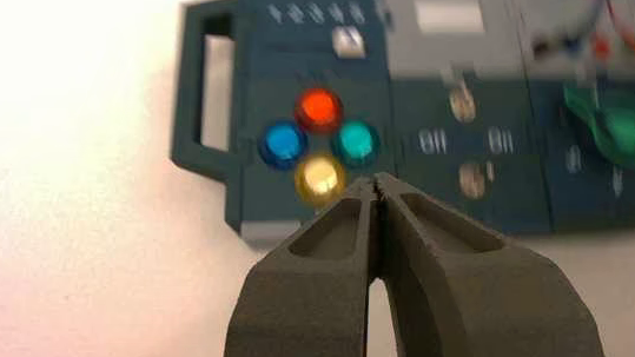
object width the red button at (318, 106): 3cm
